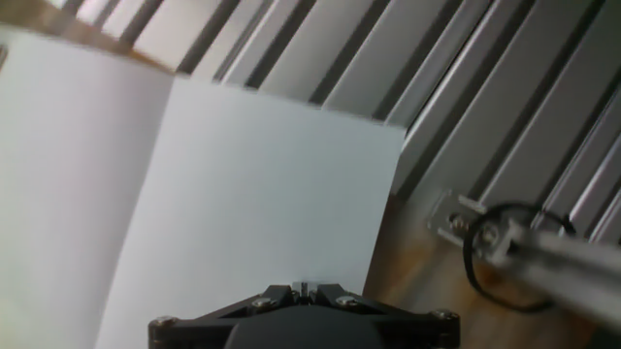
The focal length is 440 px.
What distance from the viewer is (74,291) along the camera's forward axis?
26.8 cm

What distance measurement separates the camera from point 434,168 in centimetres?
28.3

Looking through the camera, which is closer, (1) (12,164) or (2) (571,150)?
(1) (12,164)

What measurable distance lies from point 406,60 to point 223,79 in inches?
4.62

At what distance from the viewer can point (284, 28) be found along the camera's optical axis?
280 millimetres

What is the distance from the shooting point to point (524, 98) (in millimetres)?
287

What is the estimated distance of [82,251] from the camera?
26.8 centimetres

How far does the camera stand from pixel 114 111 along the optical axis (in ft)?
0.886

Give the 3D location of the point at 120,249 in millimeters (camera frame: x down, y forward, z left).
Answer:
(49, 270, 118)

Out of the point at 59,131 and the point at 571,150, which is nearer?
the point at 59,131

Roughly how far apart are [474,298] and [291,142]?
6.06 inches

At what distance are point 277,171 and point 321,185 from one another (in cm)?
2.9

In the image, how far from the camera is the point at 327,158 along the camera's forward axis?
0.278 meters

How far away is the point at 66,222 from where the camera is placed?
26.8 cm

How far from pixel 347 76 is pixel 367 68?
0.044ft

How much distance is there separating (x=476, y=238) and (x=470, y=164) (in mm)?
52

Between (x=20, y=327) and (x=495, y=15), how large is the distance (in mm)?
355

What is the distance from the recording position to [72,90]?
26.9cm

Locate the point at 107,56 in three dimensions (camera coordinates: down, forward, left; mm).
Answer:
(-70, 271, 127)

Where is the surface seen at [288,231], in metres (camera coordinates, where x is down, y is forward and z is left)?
(0.038, 0.275, 0.016)
